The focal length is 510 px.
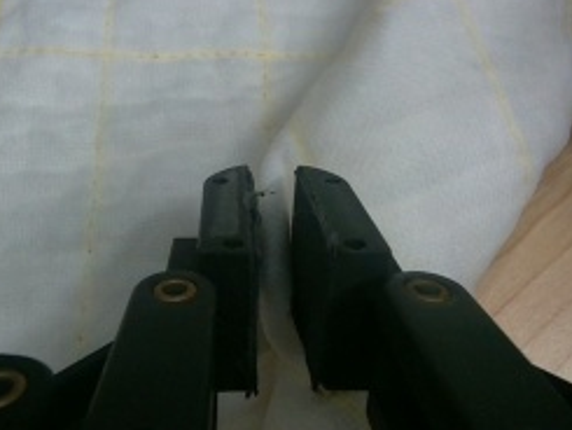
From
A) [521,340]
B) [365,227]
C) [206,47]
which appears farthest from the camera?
[206,47]

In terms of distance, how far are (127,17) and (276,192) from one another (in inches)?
3.42

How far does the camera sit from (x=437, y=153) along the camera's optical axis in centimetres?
10.9

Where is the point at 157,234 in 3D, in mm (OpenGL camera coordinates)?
(-32, -5, -124)

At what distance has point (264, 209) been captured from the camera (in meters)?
0.100

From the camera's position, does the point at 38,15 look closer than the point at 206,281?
No

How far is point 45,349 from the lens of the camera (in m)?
0.109

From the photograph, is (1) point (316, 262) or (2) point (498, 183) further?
(2) point (498, 183)

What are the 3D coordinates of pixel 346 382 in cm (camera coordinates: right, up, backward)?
(0.9, -2.6, -8.1)

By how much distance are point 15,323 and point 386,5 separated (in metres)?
0.117

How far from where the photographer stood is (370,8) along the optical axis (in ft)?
0.432

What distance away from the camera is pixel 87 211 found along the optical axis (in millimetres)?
123

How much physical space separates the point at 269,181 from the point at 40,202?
0.062 meters

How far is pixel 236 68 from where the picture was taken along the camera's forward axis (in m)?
0.147

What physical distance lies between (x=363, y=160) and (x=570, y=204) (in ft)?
0.237

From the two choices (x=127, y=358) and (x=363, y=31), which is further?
(x=363, y=31)

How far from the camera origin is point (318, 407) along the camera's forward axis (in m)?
0.087

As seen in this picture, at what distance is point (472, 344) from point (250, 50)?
113mm

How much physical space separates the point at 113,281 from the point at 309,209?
5.7 cm

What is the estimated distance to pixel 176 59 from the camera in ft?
0.475

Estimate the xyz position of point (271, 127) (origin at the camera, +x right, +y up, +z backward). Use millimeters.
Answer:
(-4, 24, -140)

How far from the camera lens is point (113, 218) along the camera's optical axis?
0.405 ft

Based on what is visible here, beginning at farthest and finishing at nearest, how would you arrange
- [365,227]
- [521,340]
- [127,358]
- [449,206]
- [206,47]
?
[206,47] > [521,340] > [449,206] > [365,227] > [127,358]
